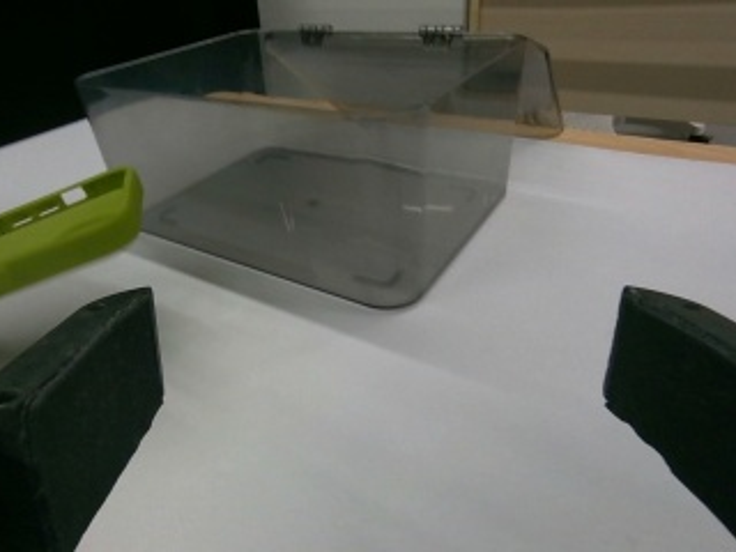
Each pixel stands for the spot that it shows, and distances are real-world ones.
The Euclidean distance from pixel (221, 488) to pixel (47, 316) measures 0.159m.
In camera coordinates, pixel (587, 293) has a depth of 0.254m.
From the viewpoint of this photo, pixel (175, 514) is 0.165m away.
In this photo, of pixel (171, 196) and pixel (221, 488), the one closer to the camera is pixel (221, 488).
